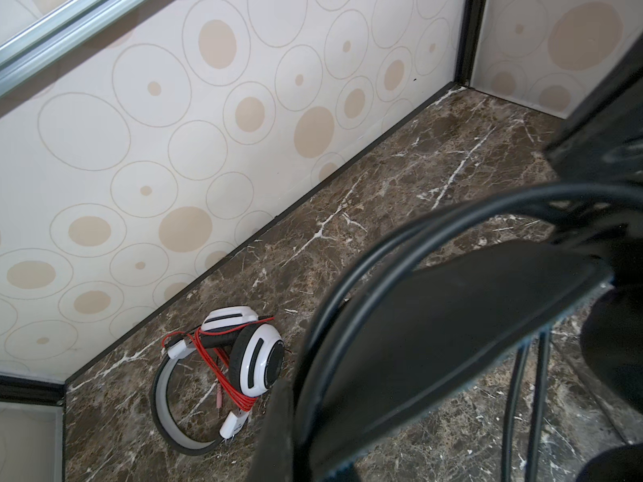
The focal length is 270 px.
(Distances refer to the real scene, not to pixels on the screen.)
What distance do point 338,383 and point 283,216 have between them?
58.1cm

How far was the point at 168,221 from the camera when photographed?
1.655 feet

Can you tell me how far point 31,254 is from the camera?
15.50 inches

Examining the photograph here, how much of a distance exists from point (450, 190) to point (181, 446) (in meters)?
0.614

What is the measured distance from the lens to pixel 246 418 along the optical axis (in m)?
0.422

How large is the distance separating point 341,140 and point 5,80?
1.791ft

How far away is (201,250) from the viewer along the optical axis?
0.586 m

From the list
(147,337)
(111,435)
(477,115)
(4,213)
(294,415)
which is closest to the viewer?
(294,415)

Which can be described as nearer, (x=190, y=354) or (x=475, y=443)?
(x=475, y=443)

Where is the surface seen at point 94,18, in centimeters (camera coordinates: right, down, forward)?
(-25.3, -23.1, 27.9)

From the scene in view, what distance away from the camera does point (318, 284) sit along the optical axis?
50.8 cm

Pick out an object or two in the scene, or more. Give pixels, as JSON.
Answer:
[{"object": "smooth red cord", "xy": [241, 399]}]

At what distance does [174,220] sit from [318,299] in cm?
31.6

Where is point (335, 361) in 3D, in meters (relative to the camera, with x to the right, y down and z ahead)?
(0.003, 0.029, 0.071)

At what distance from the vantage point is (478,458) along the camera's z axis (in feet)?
1.112

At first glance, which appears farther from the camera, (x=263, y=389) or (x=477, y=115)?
(x=477, y=115)

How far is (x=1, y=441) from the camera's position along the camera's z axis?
17.06 inches

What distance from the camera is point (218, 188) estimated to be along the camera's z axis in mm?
530
